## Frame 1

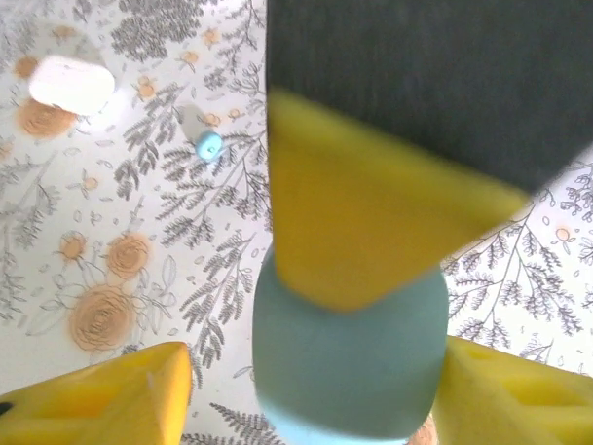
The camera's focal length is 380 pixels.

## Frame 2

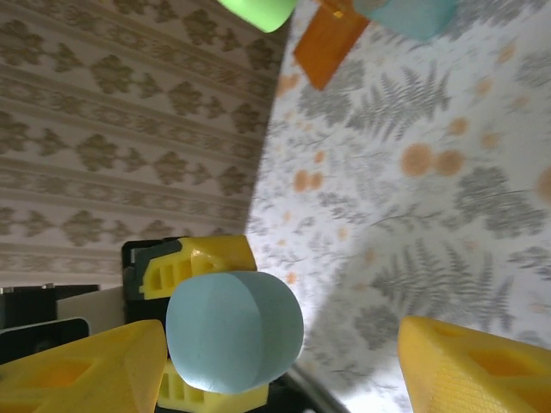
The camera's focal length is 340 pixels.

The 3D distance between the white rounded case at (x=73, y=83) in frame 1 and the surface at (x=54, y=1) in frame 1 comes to 0.129 metres.
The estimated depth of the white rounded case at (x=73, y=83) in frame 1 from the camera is 0.283 metres.
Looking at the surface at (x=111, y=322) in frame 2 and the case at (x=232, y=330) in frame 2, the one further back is the surface at (x=111, y=322) in frame 2.
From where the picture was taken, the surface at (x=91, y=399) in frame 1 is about 0.068 metres away.
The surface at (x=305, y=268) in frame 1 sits 0.064 metres from the camera.
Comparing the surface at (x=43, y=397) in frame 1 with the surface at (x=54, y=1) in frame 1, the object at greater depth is the surface at (x=54, y=1) in frame 1.
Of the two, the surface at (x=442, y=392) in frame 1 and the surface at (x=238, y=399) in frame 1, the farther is the surface at (x=238, y=399) in frame 1.
